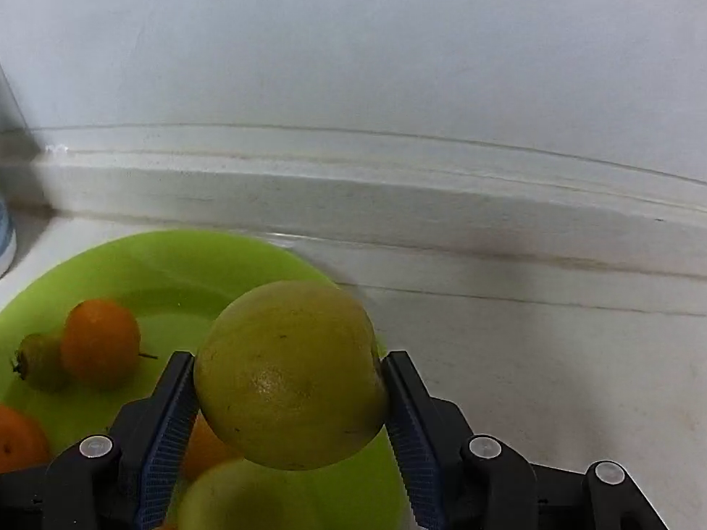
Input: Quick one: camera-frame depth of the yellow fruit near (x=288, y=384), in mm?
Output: about 97 mm
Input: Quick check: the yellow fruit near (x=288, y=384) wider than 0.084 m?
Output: no
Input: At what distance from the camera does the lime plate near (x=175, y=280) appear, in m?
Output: about 0.224 m
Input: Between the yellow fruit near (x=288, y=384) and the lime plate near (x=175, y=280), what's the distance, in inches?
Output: about 5.5 in
